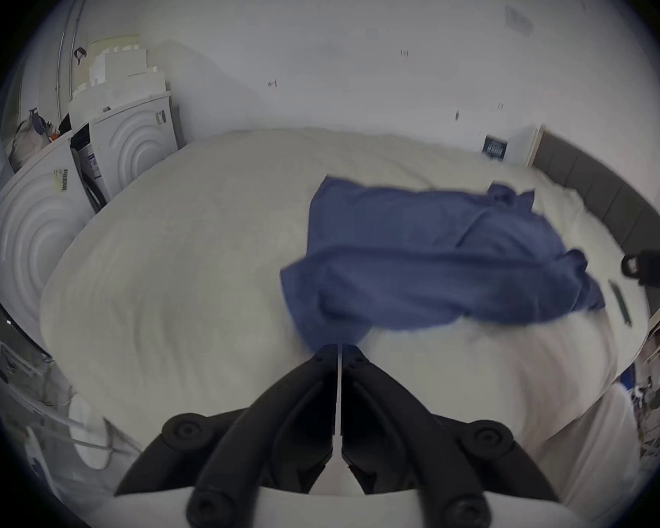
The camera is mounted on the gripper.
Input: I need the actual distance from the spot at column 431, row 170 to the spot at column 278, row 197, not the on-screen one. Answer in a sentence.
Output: My estimate is 452mm.
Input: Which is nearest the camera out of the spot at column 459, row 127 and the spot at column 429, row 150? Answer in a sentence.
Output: The closer one is the spot at column 429, row 150.
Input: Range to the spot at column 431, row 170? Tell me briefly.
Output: Roughly 546mm.
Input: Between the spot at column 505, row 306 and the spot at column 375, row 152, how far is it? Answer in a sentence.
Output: It's about 605mm.
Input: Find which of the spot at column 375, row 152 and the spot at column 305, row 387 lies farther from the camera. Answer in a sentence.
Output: The spot at column 375, row 152 is the more distant one.
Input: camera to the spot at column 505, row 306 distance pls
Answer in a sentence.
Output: It's roughly 220mm from the lens.
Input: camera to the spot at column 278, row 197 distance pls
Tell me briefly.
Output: 402mm.
